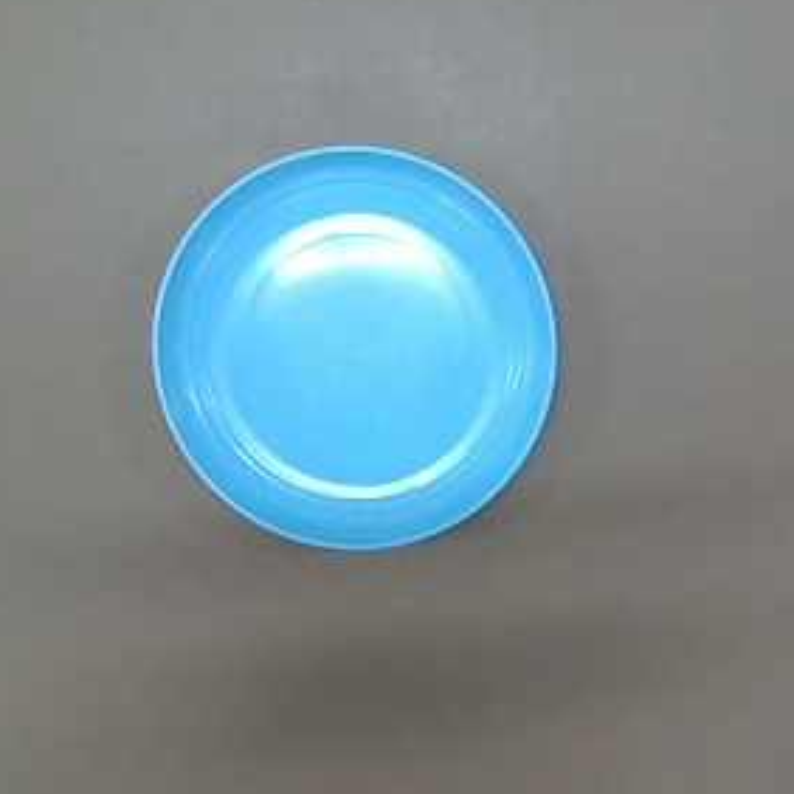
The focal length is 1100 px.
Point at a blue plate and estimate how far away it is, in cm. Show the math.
Position in the image: (353, 313)
Opposite edges: (211, 205), (497, 492)
Apparent span = √((497 - 211)² + (492 - 205)²) = 405 px
Physical span ≈ 19.9 cm
Depth = focal length × physical span / apparent span = 1100 × 19.9 / 405 = 54.0 cm
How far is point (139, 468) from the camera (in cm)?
56.5
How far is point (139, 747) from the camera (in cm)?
59.1
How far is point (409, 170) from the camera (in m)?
0.525
